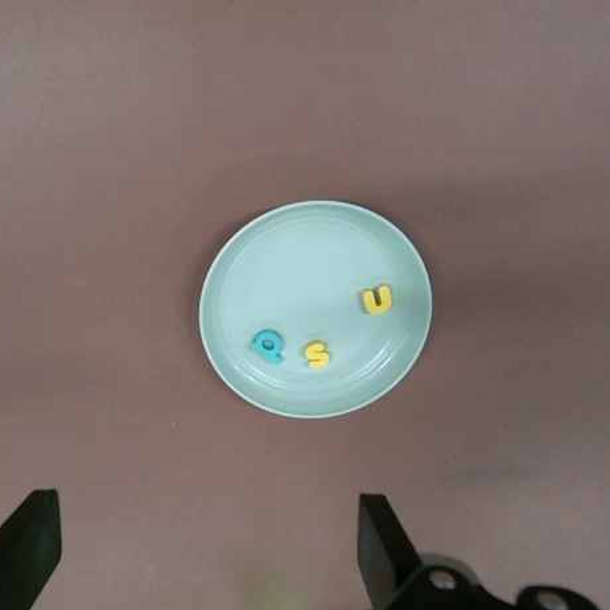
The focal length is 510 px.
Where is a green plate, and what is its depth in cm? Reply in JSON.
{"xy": [292, 276], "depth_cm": 44.3}
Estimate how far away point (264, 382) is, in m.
0.474
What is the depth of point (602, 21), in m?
0.369
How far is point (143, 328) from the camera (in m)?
0.465
